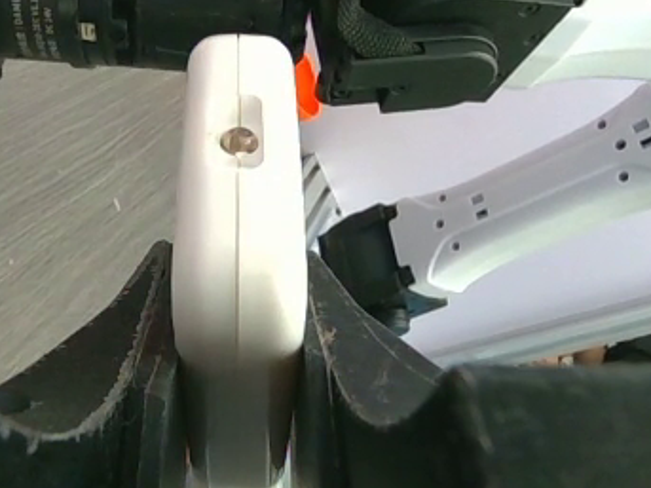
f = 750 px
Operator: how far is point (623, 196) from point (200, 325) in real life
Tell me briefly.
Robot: distance from point (200, 325) to point (623, 196) is roughly 15.3in
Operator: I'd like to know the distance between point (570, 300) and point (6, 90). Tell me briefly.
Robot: The distance of point (570, 300) from point (6, 90) is about 26.0in.
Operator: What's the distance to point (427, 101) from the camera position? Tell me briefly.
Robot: The z-distance from the camera to point (427, 101) is 10.1in.
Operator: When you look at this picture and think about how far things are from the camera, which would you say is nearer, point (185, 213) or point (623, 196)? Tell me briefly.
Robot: Point (185, 213) and point (623, 196) differ in depth, and the closer of them is point (185, 213).
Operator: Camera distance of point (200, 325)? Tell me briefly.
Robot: From the lens, point (200, 325) is about 3.6in away.
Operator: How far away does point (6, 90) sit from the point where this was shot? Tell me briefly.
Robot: Relative to the camera, point (6, 90) sits at a depth of 15.8in.
